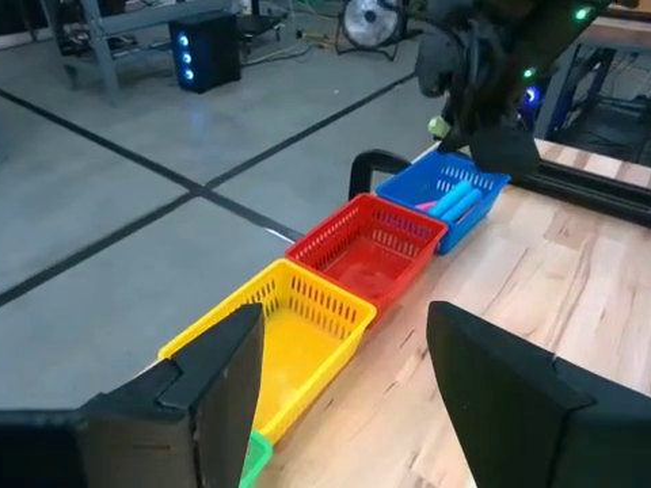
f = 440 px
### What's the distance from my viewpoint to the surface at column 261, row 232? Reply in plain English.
From where the picture was taken, the surface at column 261, row 232 is about 1.98 m away.

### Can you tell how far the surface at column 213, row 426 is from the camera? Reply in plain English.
The surface at column 213, row 426 has a depth from the camera of 0.07 m.

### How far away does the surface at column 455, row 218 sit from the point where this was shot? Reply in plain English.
The surface at column 455, row 218 has a depth from the camera of 0.55 m.

